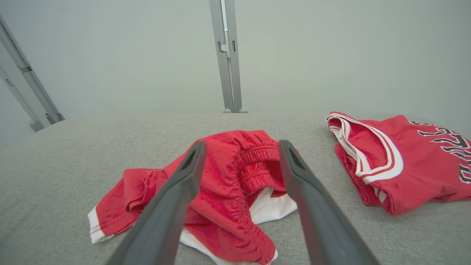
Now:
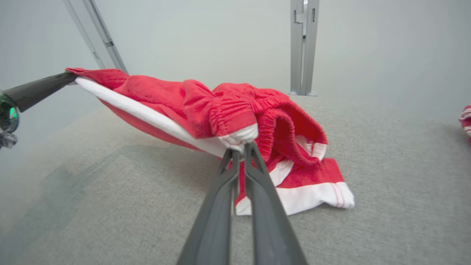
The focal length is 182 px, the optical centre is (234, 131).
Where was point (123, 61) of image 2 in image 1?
[43, 85]
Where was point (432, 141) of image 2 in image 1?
[311, 139]
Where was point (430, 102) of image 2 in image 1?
[327, 109]
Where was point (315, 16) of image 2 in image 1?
[235, 46]
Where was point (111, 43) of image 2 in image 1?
[28, 68]
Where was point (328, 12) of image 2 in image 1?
[244, 43]
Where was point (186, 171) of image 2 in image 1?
hidden
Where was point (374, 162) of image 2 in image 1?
hidden
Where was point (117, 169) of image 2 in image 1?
[51, 202]
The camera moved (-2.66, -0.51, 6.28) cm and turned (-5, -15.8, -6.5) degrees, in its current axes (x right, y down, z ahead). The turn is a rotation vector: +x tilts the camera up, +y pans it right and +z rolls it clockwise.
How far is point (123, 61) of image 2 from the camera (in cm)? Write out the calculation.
Match in image 1: (43, 85)
Lens distortion: too large to triangulate
Depth by eye ≈ 104.0 cm
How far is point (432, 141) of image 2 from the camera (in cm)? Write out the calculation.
Match in image 1: (311, 139)
Lens distortion: too large to triangulate
Depth by eye ≈ 21.9 cm
